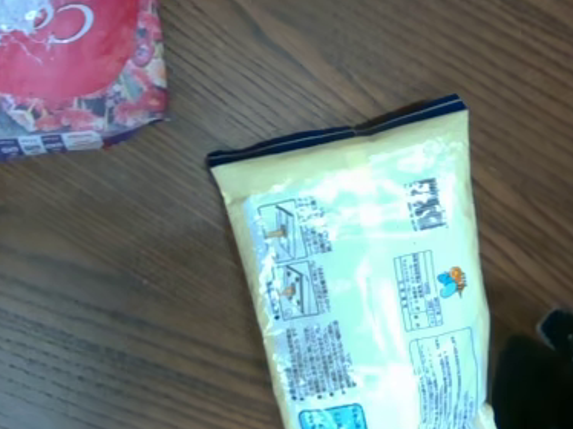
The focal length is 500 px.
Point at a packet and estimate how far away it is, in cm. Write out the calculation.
Pixel: (376, 291)
Edge pixels: (259, 329), (481, 276)
Size in pixels = √((481 − 259)² + (329 − 276)²) = 228 px
Physical size ≈ 12.0 cm
Distance = focal length × physical size ÷ size in pixels = 500 × 12.0 ÷ 228 = 26.3 cm
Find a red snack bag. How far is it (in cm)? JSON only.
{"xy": [2, 23], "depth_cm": 19.9}
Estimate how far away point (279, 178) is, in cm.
25.7
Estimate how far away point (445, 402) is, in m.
0.263
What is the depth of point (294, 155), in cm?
26.0
